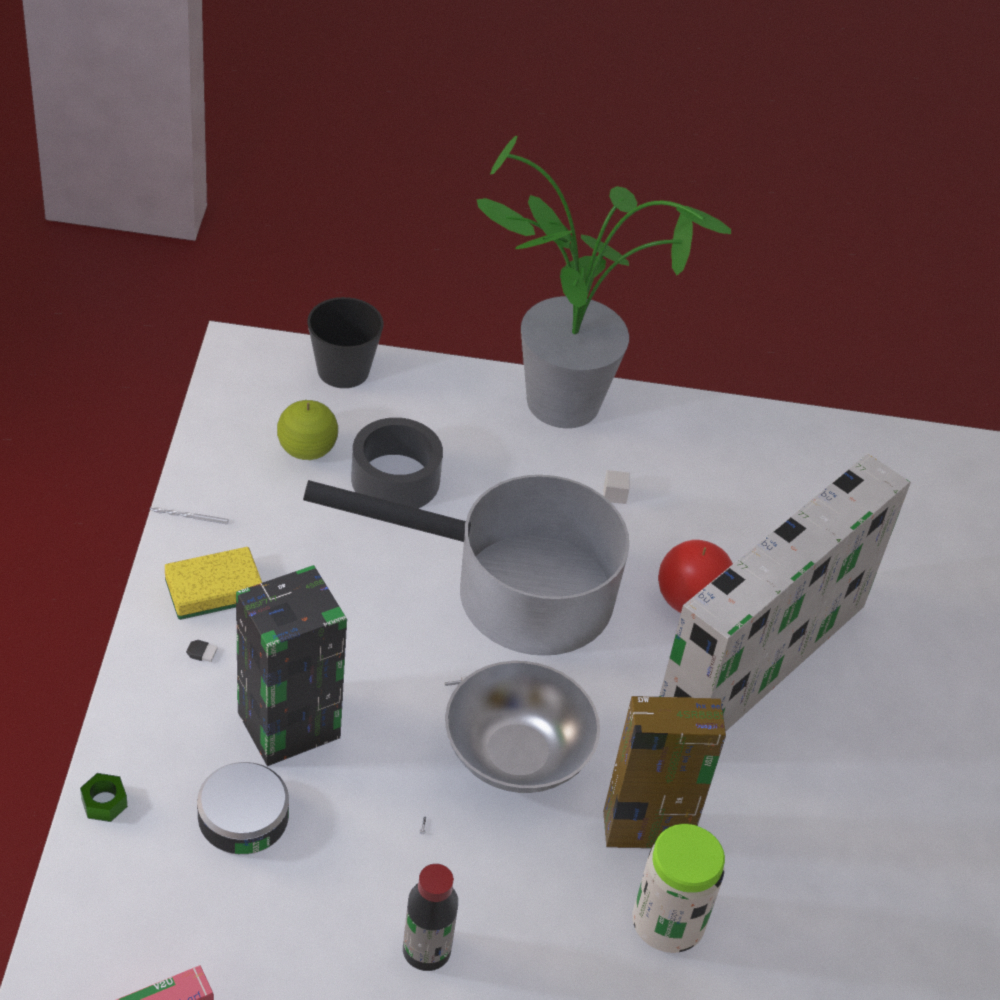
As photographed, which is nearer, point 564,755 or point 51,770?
point 564,755

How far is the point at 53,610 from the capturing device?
9.183ft

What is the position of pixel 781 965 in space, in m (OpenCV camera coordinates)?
(0.258, 0.426, 1.706)

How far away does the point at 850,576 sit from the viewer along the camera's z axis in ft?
6.223

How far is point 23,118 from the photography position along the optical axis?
3.600 m

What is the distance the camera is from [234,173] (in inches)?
139.66

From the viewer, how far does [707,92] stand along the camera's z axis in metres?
3.879

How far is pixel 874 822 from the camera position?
1.822 meters

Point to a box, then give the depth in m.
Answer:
(290,664), 1.697 m

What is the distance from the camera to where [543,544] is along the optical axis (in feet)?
6.632

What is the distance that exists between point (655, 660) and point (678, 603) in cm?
6.4

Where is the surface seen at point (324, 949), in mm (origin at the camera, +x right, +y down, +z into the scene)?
(-158, 404, 1672)

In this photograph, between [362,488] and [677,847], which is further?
[362,488]

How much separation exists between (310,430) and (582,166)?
1.772m

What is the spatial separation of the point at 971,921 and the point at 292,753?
665 mm

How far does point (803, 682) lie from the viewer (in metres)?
1.932

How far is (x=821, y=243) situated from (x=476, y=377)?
156.2 centimetres

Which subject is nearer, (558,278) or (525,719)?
(525,719)
